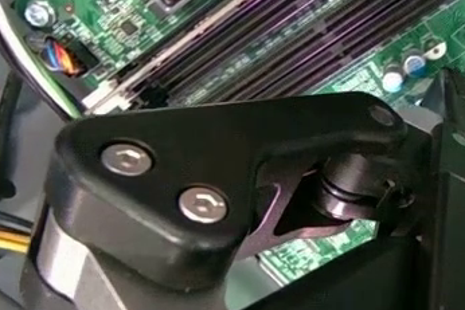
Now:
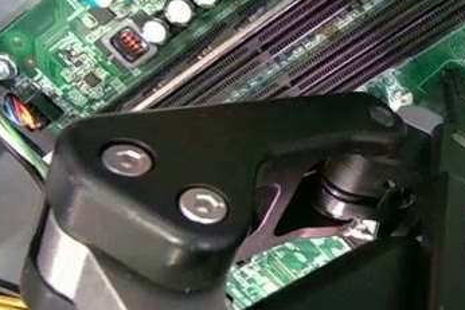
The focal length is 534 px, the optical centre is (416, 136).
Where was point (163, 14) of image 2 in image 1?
out of view
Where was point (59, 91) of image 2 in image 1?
[96, 40]
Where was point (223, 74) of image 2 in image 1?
[259, 20]
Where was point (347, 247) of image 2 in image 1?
hidden
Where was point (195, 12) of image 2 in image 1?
out of view
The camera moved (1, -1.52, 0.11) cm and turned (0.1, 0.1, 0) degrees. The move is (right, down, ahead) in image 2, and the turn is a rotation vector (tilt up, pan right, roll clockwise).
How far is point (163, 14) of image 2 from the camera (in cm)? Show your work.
In image 1: out of view, so can't triangulate
Depth by eye ≈ 13.8 cm
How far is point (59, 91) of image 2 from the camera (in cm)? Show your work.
In image 1: (96, 40)
Lens distortion: too large to triangulate
Depth by eye ≈ 15.7 cm
